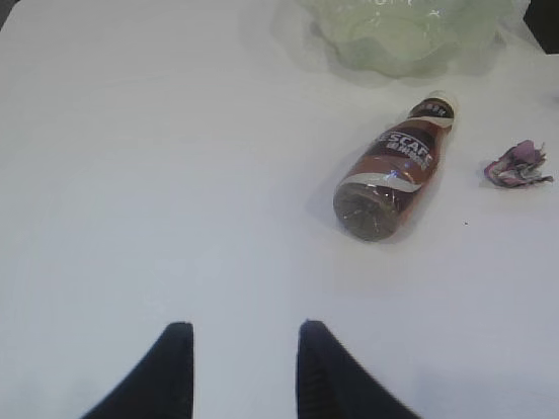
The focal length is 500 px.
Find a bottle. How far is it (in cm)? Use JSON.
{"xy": [375, 196], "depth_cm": 36.6}
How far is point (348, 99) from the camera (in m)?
0.516
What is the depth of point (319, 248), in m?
0.406
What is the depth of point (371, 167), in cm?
37.9
